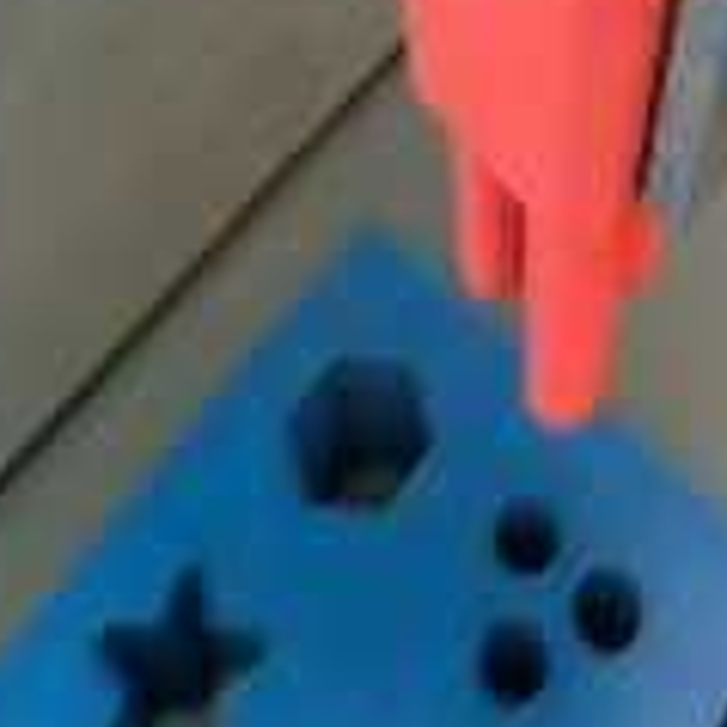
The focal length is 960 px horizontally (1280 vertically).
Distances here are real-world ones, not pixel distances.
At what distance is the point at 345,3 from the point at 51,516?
0.19 m

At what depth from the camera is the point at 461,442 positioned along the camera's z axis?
0.907 feet

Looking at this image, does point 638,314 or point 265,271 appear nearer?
point 638,314

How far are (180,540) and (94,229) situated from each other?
11.9 centimetres

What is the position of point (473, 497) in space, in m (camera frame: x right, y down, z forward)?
(0.031, 0.027, 0.269)

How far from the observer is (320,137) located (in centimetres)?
40.8

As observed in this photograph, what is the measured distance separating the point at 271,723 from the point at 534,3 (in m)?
0.17

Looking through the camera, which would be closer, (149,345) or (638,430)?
(638,430)

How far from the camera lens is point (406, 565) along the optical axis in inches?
10.36

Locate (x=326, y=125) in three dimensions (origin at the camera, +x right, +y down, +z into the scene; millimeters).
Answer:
(-15, -77, 411)

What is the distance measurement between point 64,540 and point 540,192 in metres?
0.24

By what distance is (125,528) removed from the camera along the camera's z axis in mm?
283

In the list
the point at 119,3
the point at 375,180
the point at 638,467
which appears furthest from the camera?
the point at 375,180

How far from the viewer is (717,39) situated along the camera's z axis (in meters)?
0.11

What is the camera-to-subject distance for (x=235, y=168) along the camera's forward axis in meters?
0.39

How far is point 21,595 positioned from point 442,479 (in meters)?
0.15

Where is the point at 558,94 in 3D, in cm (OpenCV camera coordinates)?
(2.6, -2.7, 12.4)

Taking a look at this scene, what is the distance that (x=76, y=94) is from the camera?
1.164 ft

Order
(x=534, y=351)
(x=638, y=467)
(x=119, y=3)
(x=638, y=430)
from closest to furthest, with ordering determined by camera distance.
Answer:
(x=534, y=351) < (x=638, y=467) < (x=638, y=430) < (x=119, y=3)

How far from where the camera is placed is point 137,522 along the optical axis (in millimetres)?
282

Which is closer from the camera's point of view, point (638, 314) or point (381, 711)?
point (381, 711)

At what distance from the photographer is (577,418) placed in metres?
0.19
